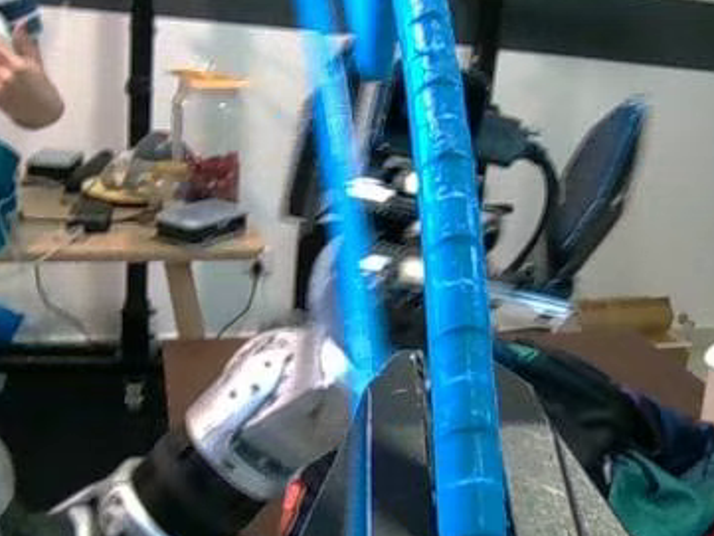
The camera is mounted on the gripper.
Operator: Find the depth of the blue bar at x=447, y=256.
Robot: Roughly 0.087 metres.
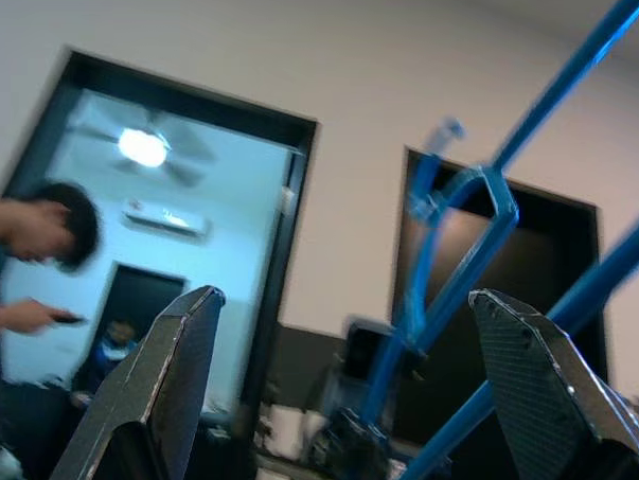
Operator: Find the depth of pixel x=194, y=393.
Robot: Roughly 0.086 metres.
